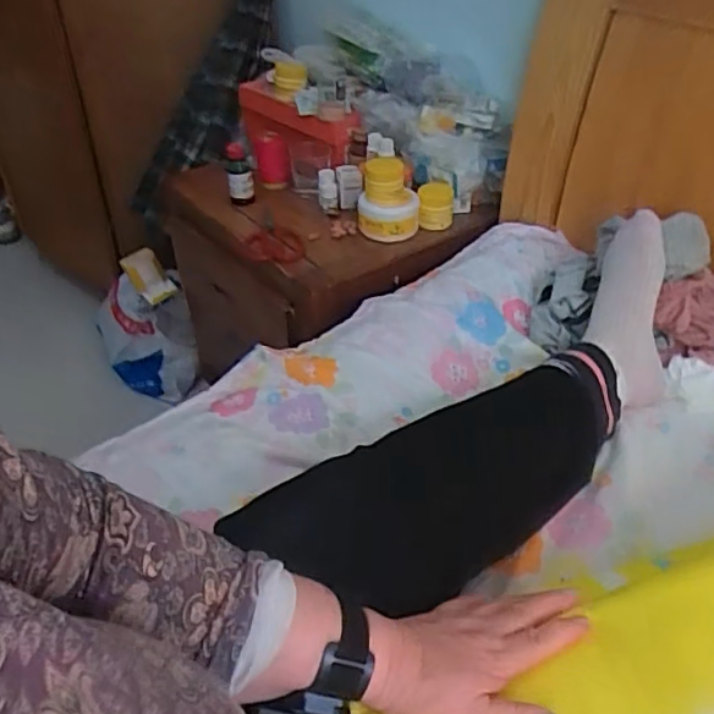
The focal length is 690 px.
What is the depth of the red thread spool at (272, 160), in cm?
120.7
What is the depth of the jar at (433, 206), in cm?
113.3
